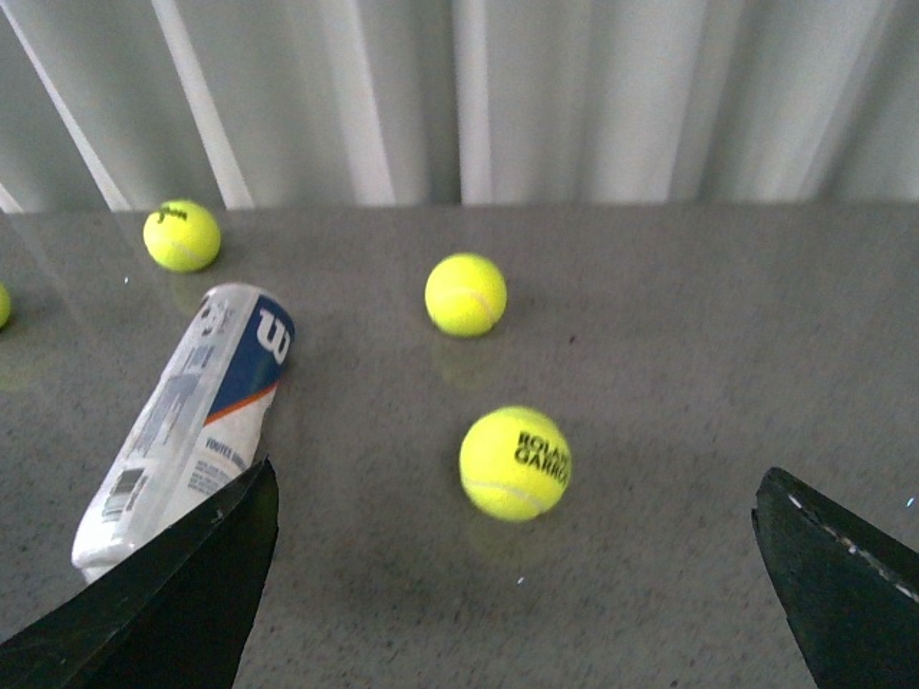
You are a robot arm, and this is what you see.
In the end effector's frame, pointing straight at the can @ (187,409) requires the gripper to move down.
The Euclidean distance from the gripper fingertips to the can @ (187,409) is 0.303 metres.
